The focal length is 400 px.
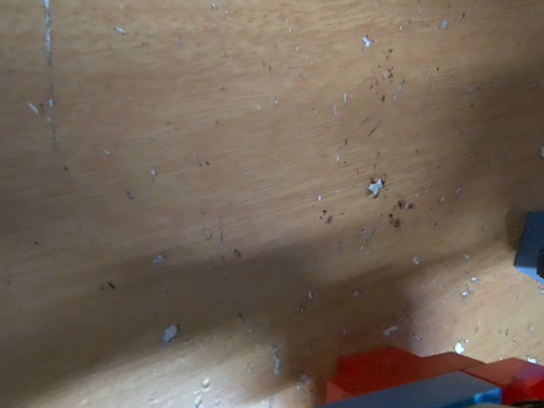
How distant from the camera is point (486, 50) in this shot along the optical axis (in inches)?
8.25

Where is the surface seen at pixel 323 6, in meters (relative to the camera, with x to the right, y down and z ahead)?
(0.022, -0.073, 0.173)

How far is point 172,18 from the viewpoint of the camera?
0.15m

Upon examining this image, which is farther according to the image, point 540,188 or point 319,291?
point 540,188

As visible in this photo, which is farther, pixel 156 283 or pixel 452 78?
pixel 452 78

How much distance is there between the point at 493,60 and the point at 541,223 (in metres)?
0.09

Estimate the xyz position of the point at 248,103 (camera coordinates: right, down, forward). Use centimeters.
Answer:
(-0.8, -3.4, 15.7)

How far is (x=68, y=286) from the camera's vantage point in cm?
13.0

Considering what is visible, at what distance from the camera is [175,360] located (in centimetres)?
14.1

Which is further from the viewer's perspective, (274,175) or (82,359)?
(274,175)

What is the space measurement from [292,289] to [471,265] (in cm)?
10.3

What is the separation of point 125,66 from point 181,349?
92mm

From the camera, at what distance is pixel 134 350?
0.446 feet

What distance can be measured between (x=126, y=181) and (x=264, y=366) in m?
0.08

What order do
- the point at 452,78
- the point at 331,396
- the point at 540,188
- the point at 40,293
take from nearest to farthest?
1. the point at 40,293
2. the point at 331,396
3. the point at 452,78
4. the point at 540,188

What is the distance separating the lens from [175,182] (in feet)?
0.48

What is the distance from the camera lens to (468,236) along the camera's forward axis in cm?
20.0

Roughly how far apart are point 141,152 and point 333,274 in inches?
3.42

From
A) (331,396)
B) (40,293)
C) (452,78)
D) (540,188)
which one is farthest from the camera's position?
(540,188)

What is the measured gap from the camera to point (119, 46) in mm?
141

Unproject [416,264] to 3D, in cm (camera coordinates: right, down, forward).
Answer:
(7.0, 2.8, 18.6)

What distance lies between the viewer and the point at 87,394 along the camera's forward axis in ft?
0.42

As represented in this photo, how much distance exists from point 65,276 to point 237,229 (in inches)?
2.33
